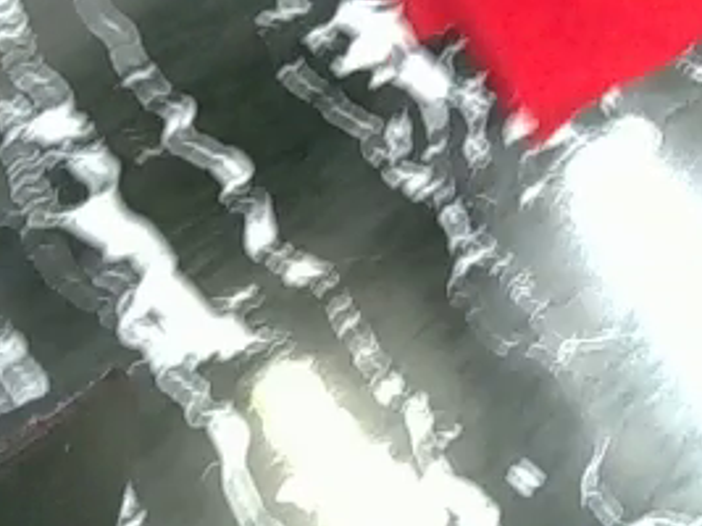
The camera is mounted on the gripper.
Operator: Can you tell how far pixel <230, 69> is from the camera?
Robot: 0.308 metres
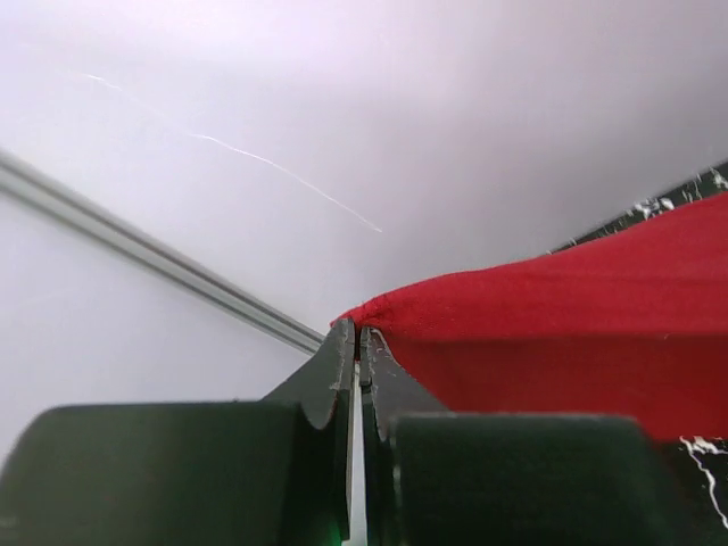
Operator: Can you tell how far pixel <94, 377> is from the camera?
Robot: 0.455 metres
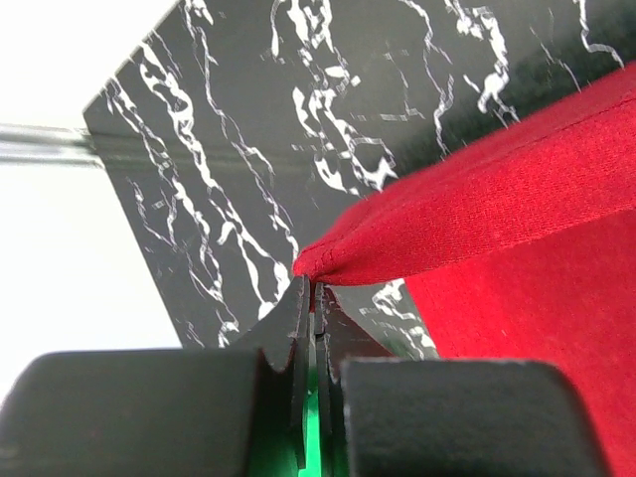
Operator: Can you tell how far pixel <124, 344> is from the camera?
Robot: 0.381 metres
